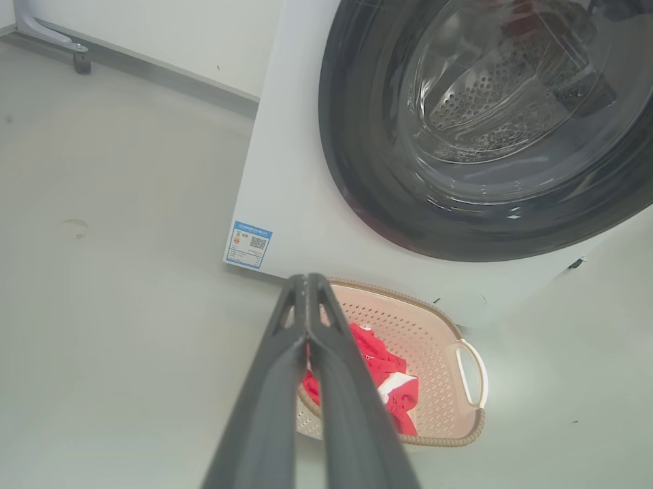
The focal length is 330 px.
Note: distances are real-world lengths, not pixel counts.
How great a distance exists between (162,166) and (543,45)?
782mm

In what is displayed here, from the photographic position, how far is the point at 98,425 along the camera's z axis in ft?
1.374

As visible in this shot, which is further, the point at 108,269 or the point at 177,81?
the point at 177,81

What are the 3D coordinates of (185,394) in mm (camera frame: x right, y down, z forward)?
(-213, 227, 485)

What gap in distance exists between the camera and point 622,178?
41.7 centimetres

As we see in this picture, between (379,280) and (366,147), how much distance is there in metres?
0.298

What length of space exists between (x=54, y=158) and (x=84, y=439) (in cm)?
61.6

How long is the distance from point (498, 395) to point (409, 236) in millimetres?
449

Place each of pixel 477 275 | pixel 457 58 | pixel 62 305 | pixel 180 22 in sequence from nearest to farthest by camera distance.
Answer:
pixel 457 58
pixel 62 305
pixel 477 275
pixel 180 22

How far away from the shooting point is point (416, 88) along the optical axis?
0.415m

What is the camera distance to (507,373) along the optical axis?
75.3 cm

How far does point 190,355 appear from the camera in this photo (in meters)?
0.528

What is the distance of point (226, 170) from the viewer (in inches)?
35.33

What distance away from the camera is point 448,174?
48.1cm

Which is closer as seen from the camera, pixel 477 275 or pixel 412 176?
pixel 412 176

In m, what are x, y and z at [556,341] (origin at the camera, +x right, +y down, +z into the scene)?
(0.622, 0.262, 0.893)

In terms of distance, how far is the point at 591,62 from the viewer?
1.268 feet

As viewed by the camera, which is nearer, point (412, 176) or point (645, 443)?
point (412, 176)

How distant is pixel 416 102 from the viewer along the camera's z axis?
427mm

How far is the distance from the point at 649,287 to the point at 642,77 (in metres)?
1.428

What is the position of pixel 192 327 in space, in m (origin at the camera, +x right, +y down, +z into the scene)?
(-0.230, 0.143, 0.562)

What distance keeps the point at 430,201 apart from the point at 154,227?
0.542 m

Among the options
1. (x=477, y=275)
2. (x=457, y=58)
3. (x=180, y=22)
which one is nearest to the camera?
(x=457, y=58)
